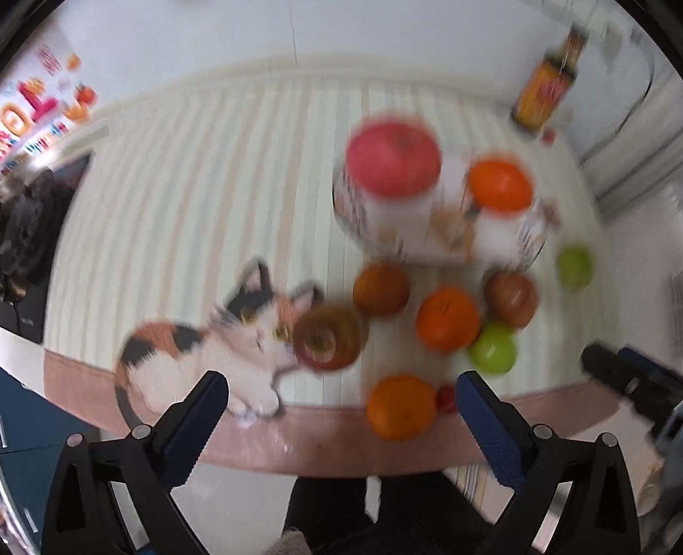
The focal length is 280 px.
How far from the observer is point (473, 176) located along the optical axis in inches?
10.88

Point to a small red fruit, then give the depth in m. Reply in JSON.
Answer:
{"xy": [447, 398], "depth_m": 0.238}

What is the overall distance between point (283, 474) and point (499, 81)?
2.136ft

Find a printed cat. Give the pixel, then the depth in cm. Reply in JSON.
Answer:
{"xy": [203, 350], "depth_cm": 26.2}

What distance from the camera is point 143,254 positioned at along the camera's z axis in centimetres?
29.3

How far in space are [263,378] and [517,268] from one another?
299mm

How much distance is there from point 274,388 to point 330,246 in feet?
0.521

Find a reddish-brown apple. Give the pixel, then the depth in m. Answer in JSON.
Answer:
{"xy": [511, 298], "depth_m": 0.227}

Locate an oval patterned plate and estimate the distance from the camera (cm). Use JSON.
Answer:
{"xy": [411, 242], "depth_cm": 29.0}

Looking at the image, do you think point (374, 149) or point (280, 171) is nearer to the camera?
point (374, 149)

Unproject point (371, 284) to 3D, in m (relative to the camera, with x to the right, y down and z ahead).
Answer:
(0.026, 0.006, 0.236)

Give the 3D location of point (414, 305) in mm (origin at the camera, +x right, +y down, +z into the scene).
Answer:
(76, 29, 280)

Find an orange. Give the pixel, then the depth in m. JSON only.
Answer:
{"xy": [500, 185], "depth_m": 0.251}

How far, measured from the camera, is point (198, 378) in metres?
0.253

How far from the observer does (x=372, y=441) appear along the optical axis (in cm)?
23.9

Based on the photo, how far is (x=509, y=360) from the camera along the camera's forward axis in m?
0.220

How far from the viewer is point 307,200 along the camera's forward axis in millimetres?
314

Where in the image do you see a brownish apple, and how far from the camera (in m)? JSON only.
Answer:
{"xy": [327, 337], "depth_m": 0.216}

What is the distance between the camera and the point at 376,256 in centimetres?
28.2

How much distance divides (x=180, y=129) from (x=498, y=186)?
1.549 ft

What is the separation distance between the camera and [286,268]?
11.41 inches

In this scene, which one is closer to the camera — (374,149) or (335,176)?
(374,149)

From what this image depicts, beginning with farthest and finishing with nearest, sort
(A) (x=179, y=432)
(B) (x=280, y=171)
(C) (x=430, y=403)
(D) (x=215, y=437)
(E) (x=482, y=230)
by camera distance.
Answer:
(B) (x=280, y=171) > (E) (x=482, y=230) > (D) (x=215, y=437) > (C) (x=430, y=403) > (A) (x=179, y=432)
